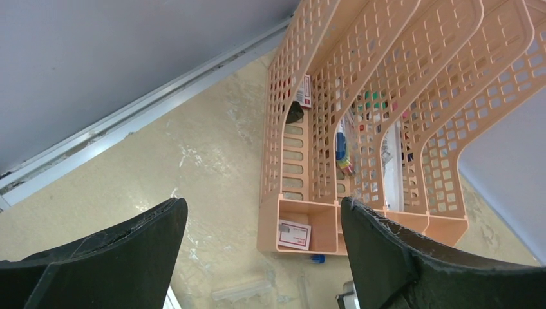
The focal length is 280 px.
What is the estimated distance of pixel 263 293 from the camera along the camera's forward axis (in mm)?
389

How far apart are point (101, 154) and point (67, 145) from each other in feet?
0.168

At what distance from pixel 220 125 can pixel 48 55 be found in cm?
22.7

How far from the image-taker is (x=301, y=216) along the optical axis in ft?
1.429

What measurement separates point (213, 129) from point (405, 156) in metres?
0.331

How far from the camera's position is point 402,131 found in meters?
0.502

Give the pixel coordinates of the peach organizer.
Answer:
[302, 96]

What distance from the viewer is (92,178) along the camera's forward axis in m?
0.364

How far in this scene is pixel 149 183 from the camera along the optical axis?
1.265 ft

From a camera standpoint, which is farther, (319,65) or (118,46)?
(319,65)

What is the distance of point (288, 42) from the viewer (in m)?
0.407

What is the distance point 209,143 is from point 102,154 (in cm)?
14.7

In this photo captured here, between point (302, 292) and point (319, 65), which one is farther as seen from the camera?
point (319, 65)

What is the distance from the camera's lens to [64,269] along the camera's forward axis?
2.46 inches

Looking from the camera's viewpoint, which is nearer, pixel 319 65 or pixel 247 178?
pixel 247 178

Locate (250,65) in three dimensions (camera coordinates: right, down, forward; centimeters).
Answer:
(-4.8, -16.8, 50.5)

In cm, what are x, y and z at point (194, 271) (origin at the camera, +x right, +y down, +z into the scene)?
(-11.1, 15.4, 37.0)

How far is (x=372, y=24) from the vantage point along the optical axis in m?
0.342
